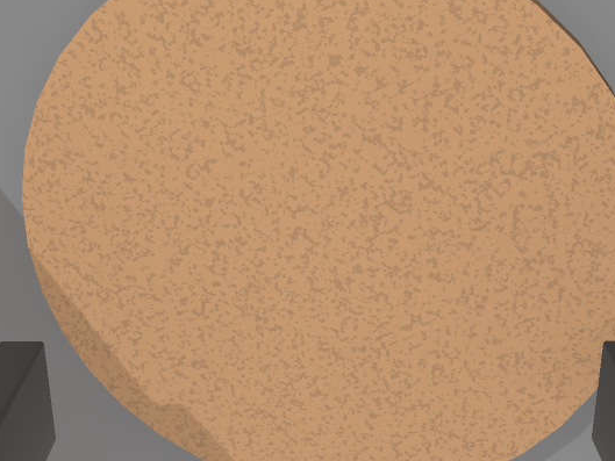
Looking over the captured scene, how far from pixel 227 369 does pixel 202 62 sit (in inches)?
2.11

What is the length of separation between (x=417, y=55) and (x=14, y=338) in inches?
3.55

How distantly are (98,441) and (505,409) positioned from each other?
0.076 meters

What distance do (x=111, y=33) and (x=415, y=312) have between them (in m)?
0.063

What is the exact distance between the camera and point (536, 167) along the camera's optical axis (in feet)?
0.451

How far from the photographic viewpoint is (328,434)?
0.165m

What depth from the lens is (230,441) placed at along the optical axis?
170mm

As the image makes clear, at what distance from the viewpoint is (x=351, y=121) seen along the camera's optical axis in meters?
0.139

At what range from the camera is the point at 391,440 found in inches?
6.44

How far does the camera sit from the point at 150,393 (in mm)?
168

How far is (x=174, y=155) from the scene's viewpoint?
14.7 centimetres

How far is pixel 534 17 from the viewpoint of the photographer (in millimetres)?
128

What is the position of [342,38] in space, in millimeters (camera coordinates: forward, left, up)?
(134, -5, 27)

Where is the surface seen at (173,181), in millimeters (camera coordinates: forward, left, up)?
(149, 21, 8)
